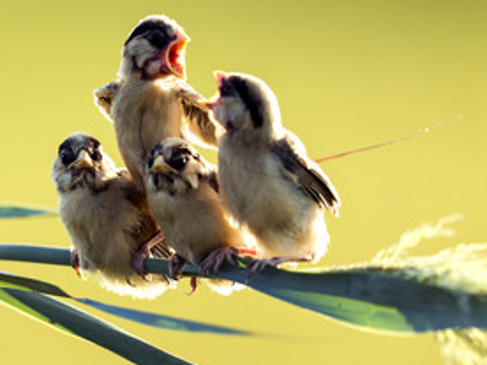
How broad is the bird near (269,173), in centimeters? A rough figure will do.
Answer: Approx. 4 cm.
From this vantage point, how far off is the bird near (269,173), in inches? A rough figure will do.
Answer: Approx. 23 in.
